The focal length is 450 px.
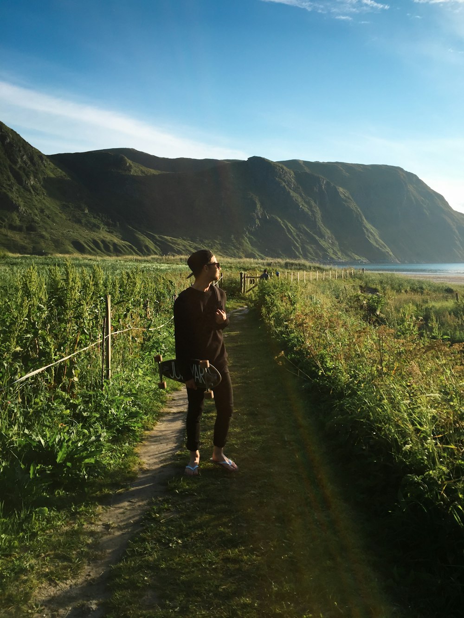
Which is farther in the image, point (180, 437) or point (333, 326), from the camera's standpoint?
point (333, 326)

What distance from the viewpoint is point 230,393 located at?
4.31 meters

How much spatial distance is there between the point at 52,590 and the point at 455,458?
10.2 feet

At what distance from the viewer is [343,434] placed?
4992 millimetres

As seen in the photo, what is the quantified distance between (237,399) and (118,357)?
200 centimetres

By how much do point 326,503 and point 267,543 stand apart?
85 cm

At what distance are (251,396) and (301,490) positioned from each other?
10.3 feet

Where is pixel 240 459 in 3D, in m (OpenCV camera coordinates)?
(0.09, 1.61, 4.85)

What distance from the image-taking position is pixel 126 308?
28.8ft

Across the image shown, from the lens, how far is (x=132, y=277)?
964 cm

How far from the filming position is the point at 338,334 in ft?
27.4

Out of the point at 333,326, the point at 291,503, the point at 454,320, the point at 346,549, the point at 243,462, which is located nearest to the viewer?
the point at 346,549

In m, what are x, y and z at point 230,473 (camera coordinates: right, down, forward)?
(-0.01, 1.63, 4.50)

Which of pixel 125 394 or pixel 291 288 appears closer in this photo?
pixel 125 394

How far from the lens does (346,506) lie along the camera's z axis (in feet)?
12.9

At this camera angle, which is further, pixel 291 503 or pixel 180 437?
pixel 180 437

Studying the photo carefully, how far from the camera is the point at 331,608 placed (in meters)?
2.71

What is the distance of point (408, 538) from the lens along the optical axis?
330 cm

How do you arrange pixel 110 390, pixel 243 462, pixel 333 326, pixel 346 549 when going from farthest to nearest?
1. pixel 333 326
2. pixel 110 390
3. pixel 243 462
4. pixel 346 549

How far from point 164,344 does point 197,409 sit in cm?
548

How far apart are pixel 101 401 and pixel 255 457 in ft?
6.52

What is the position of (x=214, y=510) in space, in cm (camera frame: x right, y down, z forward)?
(-15, 168, 379)

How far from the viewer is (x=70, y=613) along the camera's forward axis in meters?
2.64
